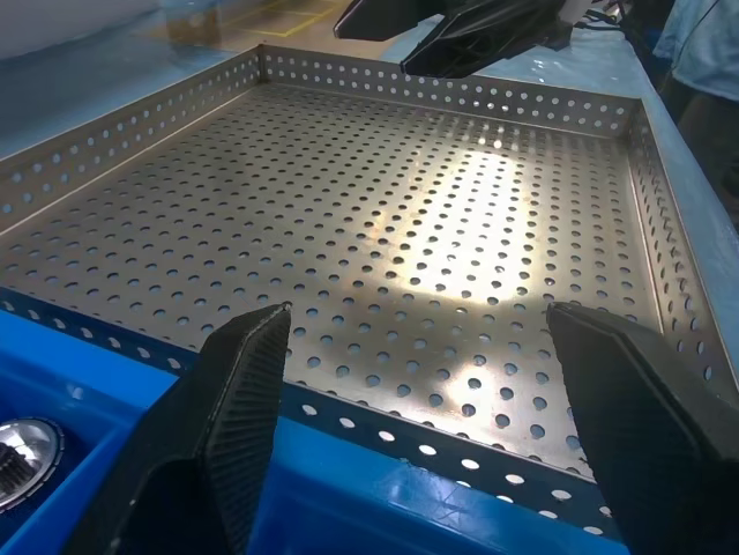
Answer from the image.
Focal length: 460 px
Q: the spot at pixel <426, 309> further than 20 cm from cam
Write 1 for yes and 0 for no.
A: 1
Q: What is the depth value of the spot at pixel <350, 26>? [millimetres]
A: roughly 237 mm
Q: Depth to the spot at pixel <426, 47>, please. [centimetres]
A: roughly 19.3 cm
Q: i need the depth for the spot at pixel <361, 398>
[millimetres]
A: roughly 198 mm
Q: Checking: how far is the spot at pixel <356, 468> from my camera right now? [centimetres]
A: roughly 12.0 cm
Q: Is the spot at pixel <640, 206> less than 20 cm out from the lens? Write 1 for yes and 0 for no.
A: 0
